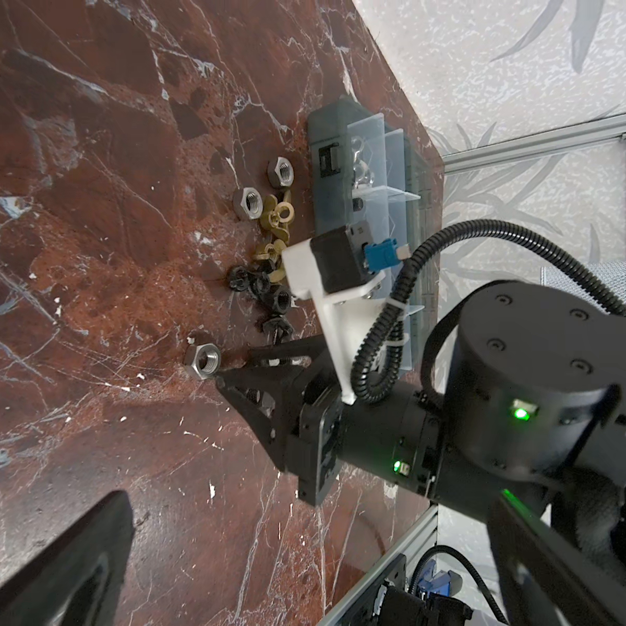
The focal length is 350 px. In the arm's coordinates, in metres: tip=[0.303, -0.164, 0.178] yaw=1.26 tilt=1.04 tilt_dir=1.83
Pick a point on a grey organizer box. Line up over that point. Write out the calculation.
Grey organizer box: at (372, 183)
Spot straight below the gripper: (51, 418)
Error right in the image ≈ 0.292 m
Error up in the image ≈ 0.194 m
Image right, in the arm's axes = (cos(yaw), sin(yaw)) = (cos(1.26), sin(1.26)) = (0.306, 0.952)
Image up, in the arm's axes = (-sin(yaw), cos(yaw)) = (-0.952, 0.306)
Move = error right · image right + error up · image up = 0.292 · (0.306, 0.952) + 0.194 · (-0.952, 0.306) = (-0.095, 0.337) m
Target = tip + move = (0.303, -0.164) + (-0.095, 0.337) = (0.208, 0.173) m
Distance to move = √((-0.095)² + 0.337²) = 0.350 m
Lined up before the move (within 0.02 m)? 0.350 ≥ 0.02, so no
